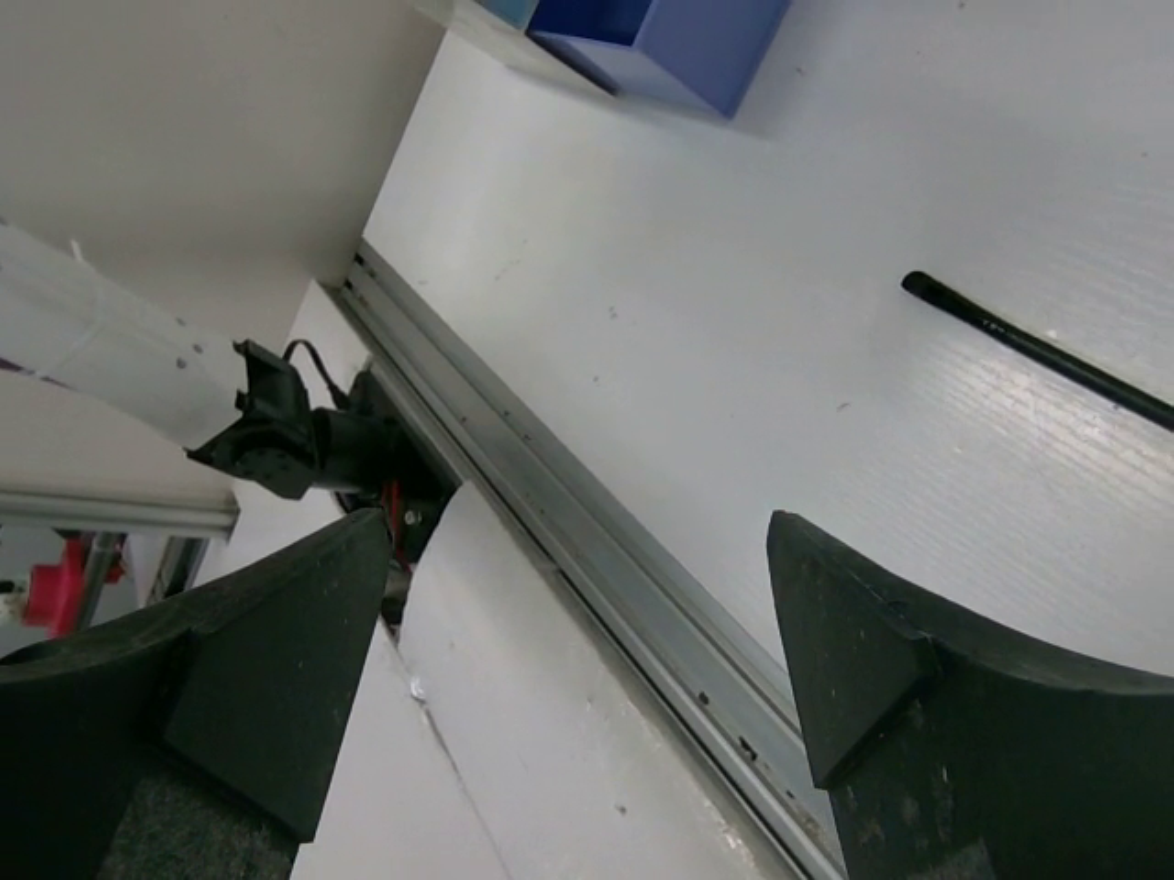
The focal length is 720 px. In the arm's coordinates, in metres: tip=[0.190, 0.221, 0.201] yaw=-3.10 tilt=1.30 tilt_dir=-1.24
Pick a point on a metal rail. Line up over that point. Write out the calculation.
Metal rail: at (606, 569)
Going straight down, the gripper lands at: (936, 587)
Offset right in the image ≈ -0.181 m
Offset up in the image ≈ 0.023 m
Image right, in the arm's axes = (cos(yaw), sin(yaw)) = (cos(-3.10), sin(-3.10)) = (-0.999, -0.042)
Image up, in the arm's axes = (-sin(yaw), cos(yaw)) = (0.042, -0.999)
Move = offset right × image right + offset up × image up = -0.181 × (-0.999, -0.042) + 0.023 × (0.042, -0.999) = (0.182, -0.015) m
Target = tip + move = (0.190, 0.221) + (0.182, -0.015) = (0.372, 0.206) m
Distance to move = √(0.182² + (-0.015)²) = 0.183 m
Lined up before moving (within 0.02 m)? 0.183 ≥ 0.02, so no
